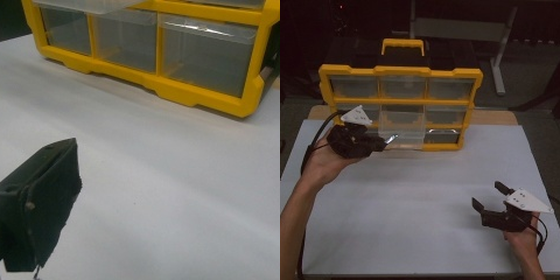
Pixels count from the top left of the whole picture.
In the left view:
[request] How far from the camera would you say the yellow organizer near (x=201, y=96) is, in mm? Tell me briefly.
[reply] Relative to the camera, the yellow organizer near (x=201, y=96) sits at a depth of 308 mm.
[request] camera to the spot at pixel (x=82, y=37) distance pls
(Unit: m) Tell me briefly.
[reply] Seen from the camera, the spot at pixel (x=82, y=37) lies at a depth of 0.405 m.
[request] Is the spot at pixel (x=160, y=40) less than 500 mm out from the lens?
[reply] Yes
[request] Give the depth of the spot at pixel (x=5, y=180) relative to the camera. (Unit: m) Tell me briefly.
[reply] The spot at pixel (x=5, y=180) is at a depth of 0.070 m.
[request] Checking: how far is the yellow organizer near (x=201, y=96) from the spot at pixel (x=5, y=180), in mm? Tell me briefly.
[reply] distance from the yellow organizer near (x=201, y=96) to the spot at pixel (x=5, y=180) is roughly 271 mm
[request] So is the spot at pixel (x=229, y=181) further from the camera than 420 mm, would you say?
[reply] No
